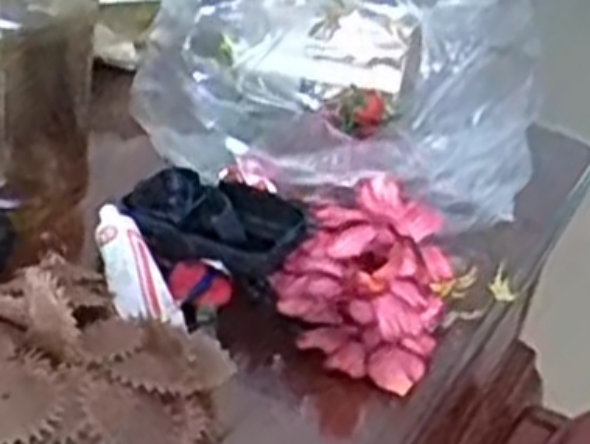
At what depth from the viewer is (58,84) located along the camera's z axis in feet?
2.056

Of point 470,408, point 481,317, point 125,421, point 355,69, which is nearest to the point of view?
point 125,421

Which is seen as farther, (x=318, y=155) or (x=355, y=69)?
(x=355, y=69)

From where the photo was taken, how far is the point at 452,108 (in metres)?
0.647

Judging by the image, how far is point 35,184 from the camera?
65.0 cm

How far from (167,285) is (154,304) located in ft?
0.064

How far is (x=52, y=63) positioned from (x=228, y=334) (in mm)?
187

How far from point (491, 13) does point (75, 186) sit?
10.20 inches

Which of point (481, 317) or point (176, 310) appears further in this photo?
point (481, 317)

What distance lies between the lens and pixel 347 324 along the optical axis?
1.977ft

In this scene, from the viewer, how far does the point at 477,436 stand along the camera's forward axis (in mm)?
946

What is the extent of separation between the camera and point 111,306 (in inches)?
23.18

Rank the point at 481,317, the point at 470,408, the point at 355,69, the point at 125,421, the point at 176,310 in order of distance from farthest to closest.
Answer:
the point at 470,408, the point at 355,69, the point at 481,317, the point at 176,310, the point at 125,421

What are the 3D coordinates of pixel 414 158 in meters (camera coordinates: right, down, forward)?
(0.068, -0.036, 0.638)

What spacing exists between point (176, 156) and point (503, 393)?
403 mm

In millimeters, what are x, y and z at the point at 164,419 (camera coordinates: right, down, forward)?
(-58, 87, 496)

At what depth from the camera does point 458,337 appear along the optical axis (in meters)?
0.646

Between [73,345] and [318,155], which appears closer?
[73,345]

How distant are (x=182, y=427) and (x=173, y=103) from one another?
0.247 m

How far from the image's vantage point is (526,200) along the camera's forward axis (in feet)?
3.039

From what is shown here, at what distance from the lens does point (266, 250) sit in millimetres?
626

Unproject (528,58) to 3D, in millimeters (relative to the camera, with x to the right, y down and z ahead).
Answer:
(143, -100, 692)

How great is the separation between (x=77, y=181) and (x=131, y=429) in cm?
21.5
